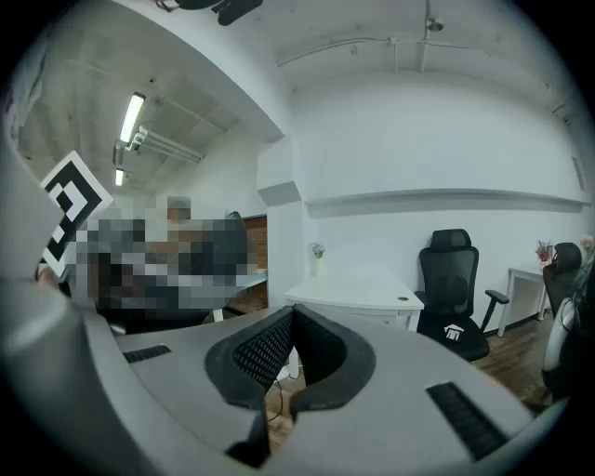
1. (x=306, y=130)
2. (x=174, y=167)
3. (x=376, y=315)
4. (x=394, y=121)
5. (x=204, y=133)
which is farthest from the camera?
(x=174, y=167)

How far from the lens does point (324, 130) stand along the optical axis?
1.213m

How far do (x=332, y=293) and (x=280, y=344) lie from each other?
0.859m

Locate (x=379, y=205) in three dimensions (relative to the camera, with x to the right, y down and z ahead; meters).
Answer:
(0.743, -0.265, 1.151)

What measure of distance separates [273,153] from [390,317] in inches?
61.77

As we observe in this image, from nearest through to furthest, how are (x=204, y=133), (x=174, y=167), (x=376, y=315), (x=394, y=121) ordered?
(x=376, y=315), (x=394, y=121), (x=204, y=133), (x=174, y=167)

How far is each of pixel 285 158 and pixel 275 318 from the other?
4.397 ft

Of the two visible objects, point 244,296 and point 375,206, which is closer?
point 375,206

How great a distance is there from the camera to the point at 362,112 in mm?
1061

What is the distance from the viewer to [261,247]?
164.6 cm

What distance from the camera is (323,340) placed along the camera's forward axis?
0.073 meters

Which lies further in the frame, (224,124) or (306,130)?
(224,124)

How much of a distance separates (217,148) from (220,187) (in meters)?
0.905

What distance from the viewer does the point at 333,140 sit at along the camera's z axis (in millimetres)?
1177

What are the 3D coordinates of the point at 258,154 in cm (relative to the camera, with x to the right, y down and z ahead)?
(-40.6, -84.7, 133.2)

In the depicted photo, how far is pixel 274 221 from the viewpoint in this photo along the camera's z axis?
138.8cm

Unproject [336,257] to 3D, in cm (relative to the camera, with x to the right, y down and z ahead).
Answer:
(36.6, 21.6, 129.8)

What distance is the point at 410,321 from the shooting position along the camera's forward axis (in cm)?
55.6

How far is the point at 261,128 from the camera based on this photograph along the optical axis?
44.22 inches

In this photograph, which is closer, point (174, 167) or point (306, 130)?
point (306, 130)

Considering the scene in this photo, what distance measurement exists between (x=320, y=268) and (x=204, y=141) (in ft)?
10.543

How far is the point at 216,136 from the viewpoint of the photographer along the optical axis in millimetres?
2152

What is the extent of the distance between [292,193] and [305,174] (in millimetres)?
247
